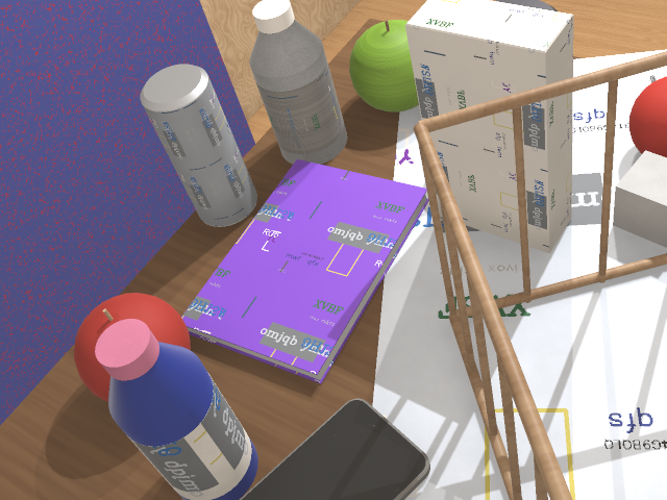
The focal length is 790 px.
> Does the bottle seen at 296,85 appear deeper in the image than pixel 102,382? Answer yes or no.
Yes.
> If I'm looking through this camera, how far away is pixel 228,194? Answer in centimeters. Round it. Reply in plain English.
Approximately 64 centimeters.
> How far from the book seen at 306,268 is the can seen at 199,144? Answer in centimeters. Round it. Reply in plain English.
12 centimeters or so.
